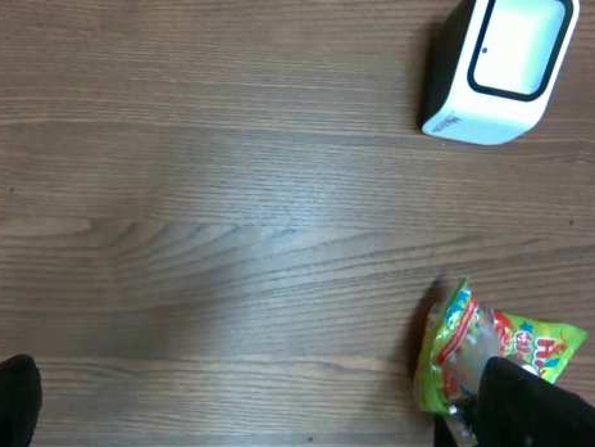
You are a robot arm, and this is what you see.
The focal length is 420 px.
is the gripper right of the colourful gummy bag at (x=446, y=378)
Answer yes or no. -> No.
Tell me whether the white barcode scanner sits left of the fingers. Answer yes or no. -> No.
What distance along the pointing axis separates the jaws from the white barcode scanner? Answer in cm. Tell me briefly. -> About 30.2 centimeters, forward only.
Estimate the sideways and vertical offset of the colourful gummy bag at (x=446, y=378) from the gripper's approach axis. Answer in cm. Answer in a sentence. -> It's 16.4 centimeters to the right and 19.3 centimeters down.
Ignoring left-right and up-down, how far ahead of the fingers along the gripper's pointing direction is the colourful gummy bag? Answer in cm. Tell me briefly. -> Roughly 19.1 centimeters ahead of the tips.
